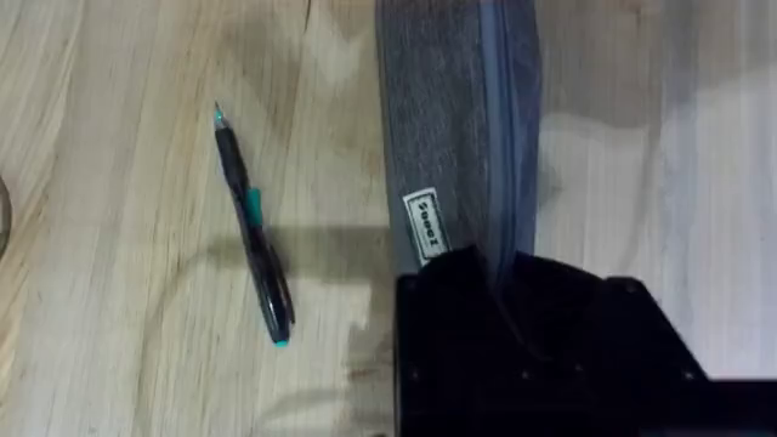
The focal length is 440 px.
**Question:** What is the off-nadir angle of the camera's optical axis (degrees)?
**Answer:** 8°

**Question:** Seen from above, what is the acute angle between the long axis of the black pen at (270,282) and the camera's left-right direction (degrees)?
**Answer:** 72°

